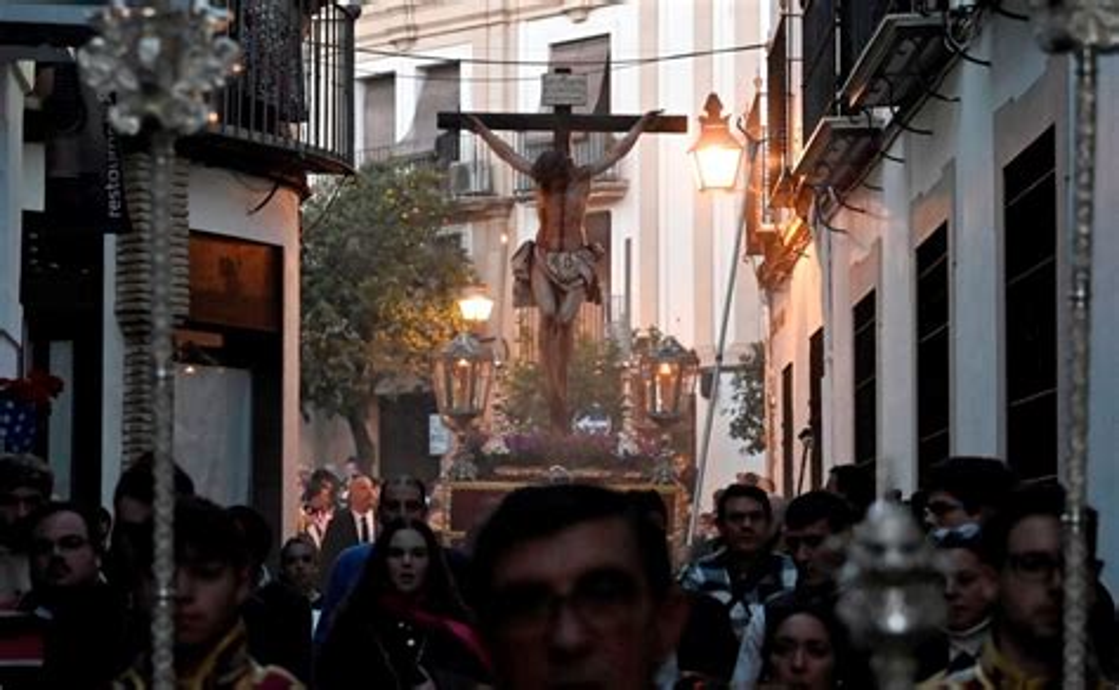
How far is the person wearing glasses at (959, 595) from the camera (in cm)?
638.3
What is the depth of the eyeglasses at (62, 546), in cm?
752.3
